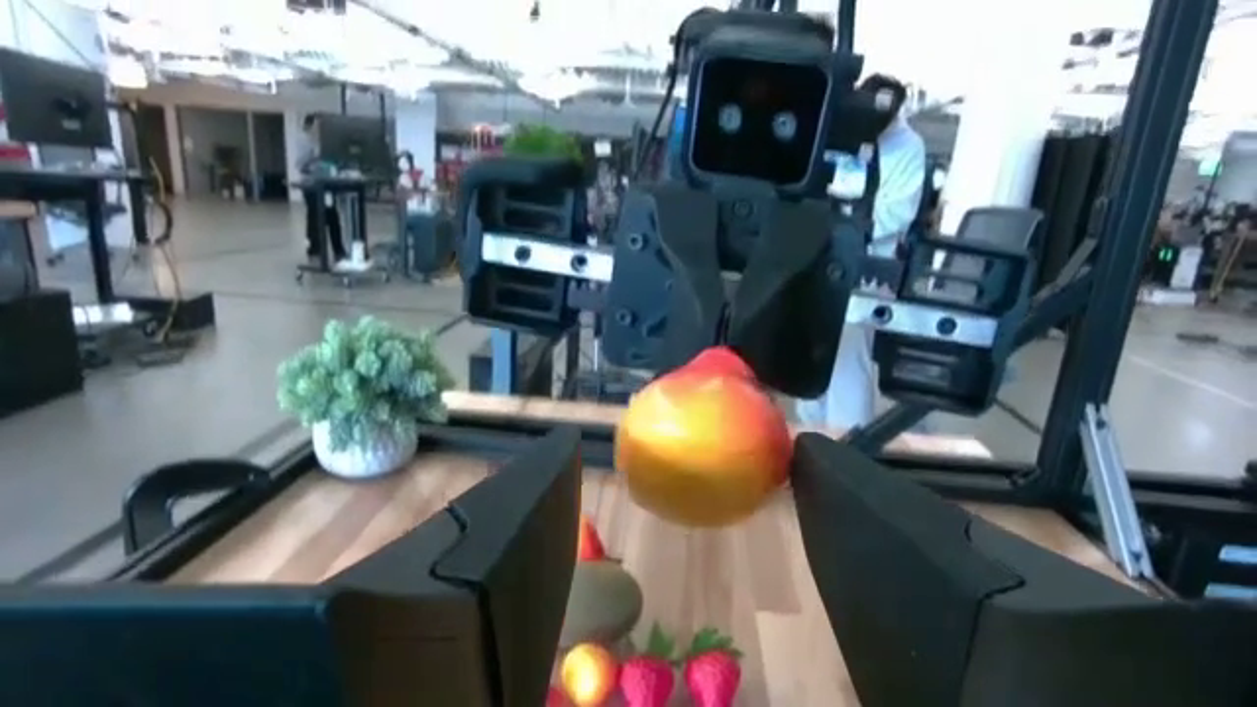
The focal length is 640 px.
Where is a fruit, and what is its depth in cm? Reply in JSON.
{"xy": [702, 450], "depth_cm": 11.0}
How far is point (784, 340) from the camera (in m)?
0.199
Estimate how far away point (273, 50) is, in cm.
483.8
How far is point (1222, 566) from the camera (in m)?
0.617
